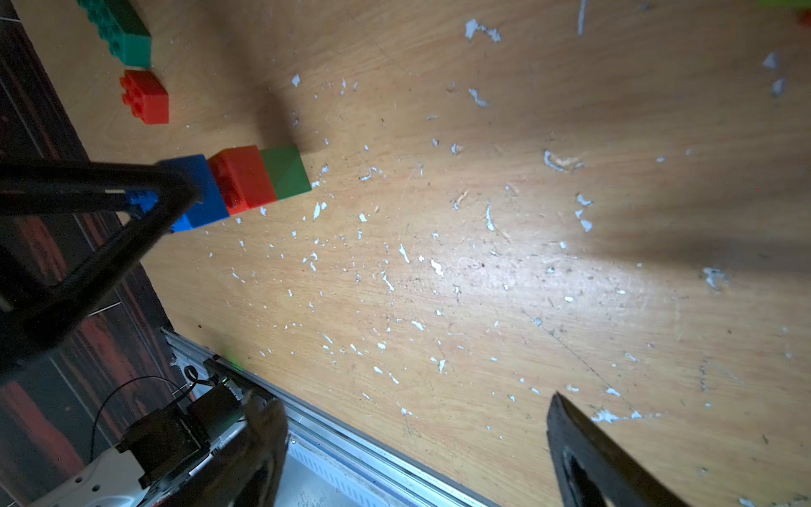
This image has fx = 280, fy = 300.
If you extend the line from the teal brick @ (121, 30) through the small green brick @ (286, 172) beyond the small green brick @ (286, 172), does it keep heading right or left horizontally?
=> Right.
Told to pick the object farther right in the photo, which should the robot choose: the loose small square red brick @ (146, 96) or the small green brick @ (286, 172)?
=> The small green brick.
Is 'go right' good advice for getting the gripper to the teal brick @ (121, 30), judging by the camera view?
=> No.
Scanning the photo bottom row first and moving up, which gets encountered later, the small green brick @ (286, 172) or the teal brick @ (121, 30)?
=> The teal brick.
